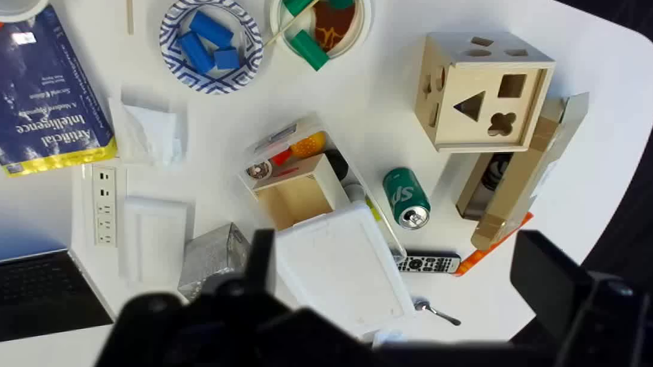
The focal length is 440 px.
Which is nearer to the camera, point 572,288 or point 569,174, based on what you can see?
point 572,288

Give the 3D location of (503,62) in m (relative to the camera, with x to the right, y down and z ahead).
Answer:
(0.243, -0.166, 0.621)

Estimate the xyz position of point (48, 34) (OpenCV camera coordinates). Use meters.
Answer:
(-0.398, -0.214, 0.624)

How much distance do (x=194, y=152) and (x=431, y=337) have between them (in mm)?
784

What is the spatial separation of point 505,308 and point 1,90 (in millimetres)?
1148

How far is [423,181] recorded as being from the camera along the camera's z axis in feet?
2.884

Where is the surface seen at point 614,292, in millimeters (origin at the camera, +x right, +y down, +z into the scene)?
(74, 28, 116)

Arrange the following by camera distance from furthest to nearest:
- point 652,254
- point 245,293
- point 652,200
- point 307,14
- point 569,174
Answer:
point 652,254 > point 652,200 > point 569,174 > point 307,14 > point 245,293

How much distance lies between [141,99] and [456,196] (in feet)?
2.053

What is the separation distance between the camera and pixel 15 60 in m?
0.634

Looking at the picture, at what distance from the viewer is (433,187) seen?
894 millimetres

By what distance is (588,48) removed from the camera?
76.0 centimetres

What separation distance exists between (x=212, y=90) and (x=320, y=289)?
1.368 ft

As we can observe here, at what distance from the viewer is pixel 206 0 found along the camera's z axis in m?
0.630

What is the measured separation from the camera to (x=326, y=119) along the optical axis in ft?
2.571

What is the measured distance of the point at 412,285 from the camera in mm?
1046

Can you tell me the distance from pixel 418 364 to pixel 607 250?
8.383 feet

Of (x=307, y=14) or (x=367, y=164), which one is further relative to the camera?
(x=367, y=164)

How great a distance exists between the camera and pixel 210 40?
67.4 centimetres

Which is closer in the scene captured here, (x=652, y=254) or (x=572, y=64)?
(x=572, y=64)

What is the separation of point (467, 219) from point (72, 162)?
744 millimetres

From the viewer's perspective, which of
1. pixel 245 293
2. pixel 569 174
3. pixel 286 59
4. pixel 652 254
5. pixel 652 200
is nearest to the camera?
pixel 245 293

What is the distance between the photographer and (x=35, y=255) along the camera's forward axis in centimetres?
87.2
